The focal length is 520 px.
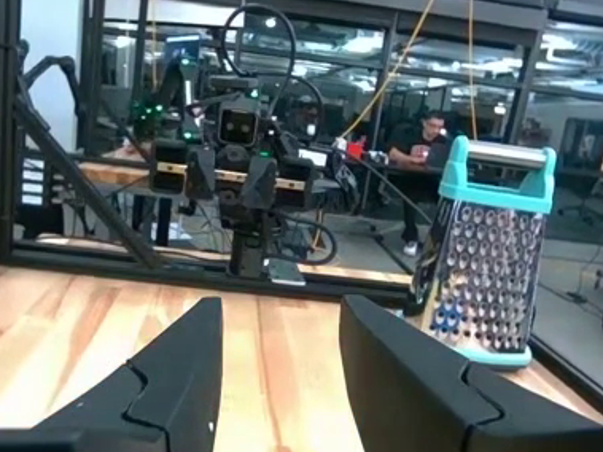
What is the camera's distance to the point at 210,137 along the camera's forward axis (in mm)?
622

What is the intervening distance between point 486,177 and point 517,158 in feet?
0.126

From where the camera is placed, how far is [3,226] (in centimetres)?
67.5

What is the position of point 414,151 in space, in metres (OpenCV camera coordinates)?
(0.990, -0.659, 4.786)

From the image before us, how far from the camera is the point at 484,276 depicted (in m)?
0.611

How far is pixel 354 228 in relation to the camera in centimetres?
498.7

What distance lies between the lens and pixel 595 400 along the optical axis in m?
0.578

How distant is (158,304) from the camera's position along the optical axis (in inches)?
25.67

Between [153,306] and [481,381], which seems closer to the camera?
[481,381]

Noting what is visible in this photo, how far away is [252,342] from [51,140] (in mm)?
387

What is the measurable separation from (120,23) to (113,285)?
12.315 ft

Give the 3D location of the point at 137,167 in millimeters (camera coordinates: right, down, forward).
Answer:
(-571, -202, 1753)

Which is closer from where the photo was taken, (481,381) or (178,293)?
(481,381)

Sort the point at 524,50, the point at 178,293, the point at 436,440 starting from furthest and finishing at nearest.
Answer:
1. the point at 524,50
2. the point at 178,293
3. the point at 436,440

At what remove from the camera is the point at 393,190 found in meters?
4.671

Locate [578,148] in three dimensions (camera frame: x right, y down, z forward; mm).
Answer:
(2487, -696, 4991)

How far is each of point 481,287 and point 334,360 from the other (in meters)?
0.187

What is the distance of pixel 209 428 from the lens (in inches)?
3.38

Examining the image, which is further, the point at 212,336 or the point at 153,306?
the point at 153,306

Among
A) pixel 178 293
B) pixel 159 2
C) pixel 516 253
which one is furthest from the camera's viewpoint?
pixel 159 2

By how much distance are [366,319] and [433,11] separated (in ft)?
16.213

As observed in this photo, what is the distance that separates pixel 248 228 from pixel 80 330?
0.274m

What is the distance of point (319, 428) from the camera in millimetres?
448
